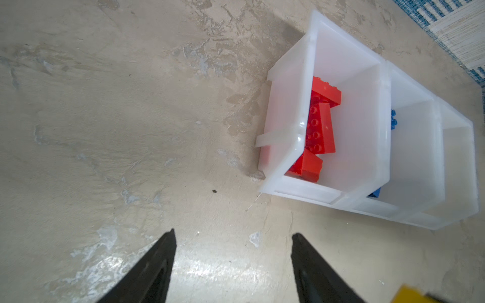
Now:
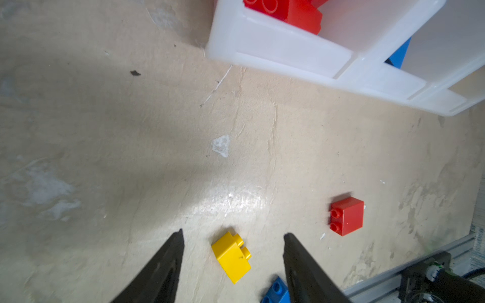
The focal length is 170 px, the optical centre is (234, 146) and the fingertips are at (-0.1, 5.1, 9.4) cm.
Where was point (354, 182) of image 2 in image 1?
[355, 279]
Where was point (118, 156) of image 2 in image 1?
[196, 240]
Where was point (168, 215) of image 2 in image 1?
[215, 288]
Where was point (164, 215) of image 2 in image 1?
[213, 288]
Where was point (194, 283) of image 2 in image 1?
out of view
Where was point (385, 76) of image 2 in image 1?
[367, 204]
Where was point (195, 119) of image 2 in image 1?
[241, 219]
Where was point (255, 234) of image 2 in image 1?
out of view
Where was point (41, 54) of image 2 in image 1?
[175, 182]
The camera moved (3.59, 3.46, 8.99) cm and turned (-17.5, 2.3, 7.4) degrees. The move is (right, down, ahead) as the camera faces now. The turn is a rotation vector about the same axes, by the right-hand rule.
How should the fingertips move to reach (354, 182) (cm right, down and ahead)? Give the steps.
Same point in image 1: (355, 279)
Lens distortion: small
Corrected for the turn = (355, 279) rotated by (17.5, -2.3, -7.4) degrees = (339, 195)
Disparity in x = 339 − 354 = -15 px
Pixels from centre = 339 − 234 = 105 px
Depth = (focal length × move right − pixels from centre × move ahead) / disparity = (170 × 3.59 − 105 × 8.99) / (-15) = (610.3 − 943.95) / (-15) = -333.65 / (-15) = 22.2 cm
Right of the camera ≈ 15.6 cm
Down from the camera ≈ 4.4 cm
Offset = (right, down, depth) − fingertips = (15.6, 4.4, 22.2) − (-0.1, 5.1, 9.4) = (15.7, -0.7, 12.8) cm
Would the fingertips close on that exact spot? no
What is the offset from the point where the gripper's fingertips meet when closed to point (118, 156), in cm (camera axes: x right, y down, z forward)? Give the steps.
Same point in image 1: (196, 240)
Lens distortion: small
Corrected for the turn = (196, 240) rotated by (17.5, -2.3, -7.4) degrees = (201, 185)
Disparity in x = 201 − 118 = 83 px
Pixels from centre = 201 − 234 = -33 px
Depth = (focal length × move right − pixels from centre × move ahead) / disparity = (170 × 3.59 − (-33) × 8.99) / 83 = (610.3 − (-296.67)) / 83 = 906.97 / 83 = 10.9 cm
Right of the camera = (x − centre x) × depth / focal length = (118 − 234) × 10.9 / 170 = -7.4 cm
Down from the camera = (y − centre y) × depth / focal length = (156 − 146) × 10.9 / 170 = 0.6 cm
Offset = (right, down, depth) − fingertips = (-7.4, 0.6, 10.9) − (-0.1, 5.1, 9.4) = (-7.3, -4.5, 1.5) cm
Would the fingertips close on that exact spot? no
